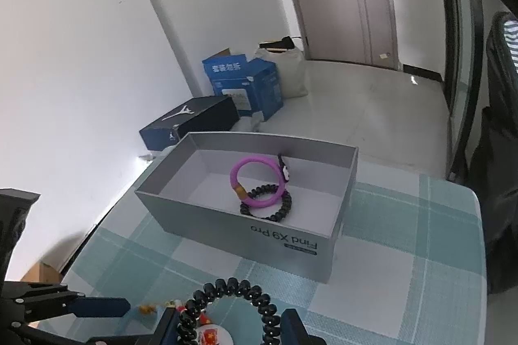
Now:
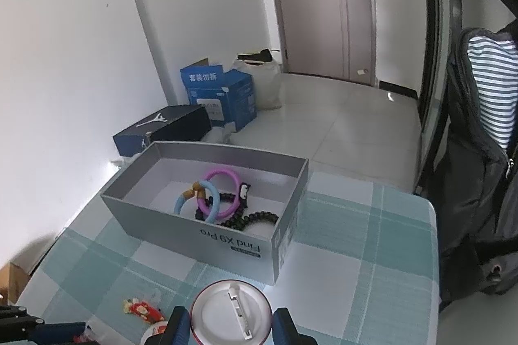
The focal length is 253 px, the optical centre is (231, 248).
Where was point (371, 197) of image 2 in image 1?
[419, 188]
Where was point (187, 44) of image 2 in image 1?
[207, 36]
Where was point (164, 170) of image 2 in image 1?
[201, 162]
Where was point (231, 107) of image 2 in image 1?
[257, 97]
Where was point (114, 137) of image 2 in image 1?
[140, 132]
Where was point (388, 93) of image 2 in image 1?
[411, 77]
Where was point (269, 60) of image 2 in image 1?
[292, 47]
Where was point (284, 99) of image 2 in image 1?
[309, 87]
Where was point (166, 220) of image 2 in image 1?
[210, 216]
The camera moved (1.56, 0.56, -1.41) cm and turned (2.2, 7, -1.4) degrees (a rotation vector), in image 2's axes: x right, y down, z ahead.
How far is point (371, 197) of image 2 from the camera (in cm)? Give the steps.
In image 1: (419, 188)
Lens distortion: too large to triangulate
Depth by eye: about 24.1 cm
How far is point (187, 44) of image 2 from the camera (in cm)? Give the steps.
In image 1: (207, 36)
Lens distortion: too large to triangulate
Depth by eye: about 101.7 cm
